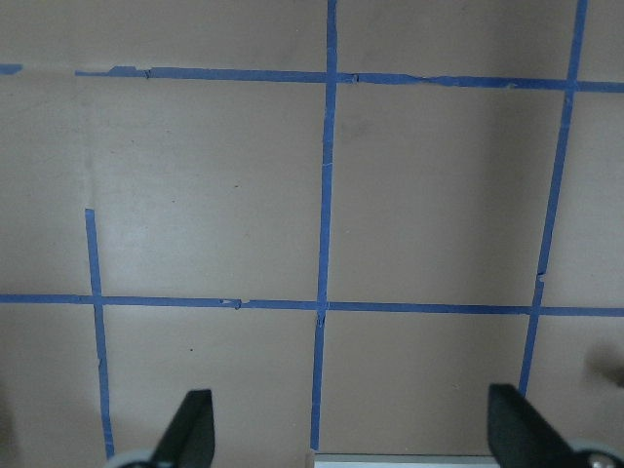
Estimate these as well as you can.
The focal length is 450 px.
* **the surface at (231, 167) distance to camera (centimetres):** 46
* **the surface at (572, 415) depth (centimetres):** 54
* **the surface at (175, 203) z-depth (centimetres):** 47
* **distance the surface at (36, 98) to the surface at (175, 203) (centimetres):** 17
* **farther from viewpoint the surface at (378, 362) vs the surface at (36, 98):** surface at (378, 362)
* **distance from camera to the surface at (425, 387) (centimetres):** 53
